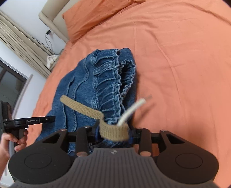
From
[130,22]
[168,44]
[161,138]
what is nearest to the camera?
[161,138]

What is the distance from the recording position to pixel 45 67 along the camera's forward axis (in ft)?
4.575

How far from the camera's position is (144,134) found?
0.276ft

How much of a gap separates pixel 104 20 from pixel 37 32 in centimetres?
137.0

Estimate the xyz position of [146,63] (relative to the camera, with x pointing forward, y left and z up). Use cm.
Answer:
(19.2, -5.8, 6.6)

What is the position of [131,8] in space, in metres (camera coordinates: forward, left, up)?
(0.456, -0.092, 0.519)

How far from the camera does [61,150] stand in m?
0.056

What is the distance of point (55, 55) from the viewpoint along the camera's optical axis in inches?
56.74

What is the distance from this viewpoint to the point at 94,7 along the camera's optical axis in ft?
1.786

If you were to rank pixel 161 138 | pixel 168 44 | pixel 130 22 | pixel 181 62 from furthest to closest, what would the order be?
pixel 130 22, pixel 168 44, pixel 181 62, pixel 161 138

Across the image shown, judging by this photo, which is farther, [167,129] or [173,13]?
[173,13]

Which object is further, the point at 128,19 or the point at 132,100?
the point at 128,19

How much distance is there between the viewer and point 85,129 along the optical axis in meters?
0.092

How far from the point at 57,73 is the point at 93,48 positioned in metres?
0.353

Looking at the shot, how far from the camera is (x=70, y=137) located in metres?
0.083

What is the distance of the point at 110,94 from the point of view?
13.2 cm

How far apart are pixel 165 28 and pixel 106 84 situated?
21.0cm

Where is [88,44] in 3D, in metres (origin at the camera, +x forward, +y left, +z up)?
(0.508, 0.142, 0.284)

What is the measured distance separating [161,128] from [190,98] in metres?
0.056

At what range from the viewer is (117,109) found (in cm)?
12.3

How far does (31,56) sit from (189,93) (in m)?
1.830

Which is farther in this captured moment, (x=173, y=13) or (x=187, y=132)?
(x=173, y=13)

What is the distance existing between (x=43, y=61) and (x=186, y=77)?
6.100 feet
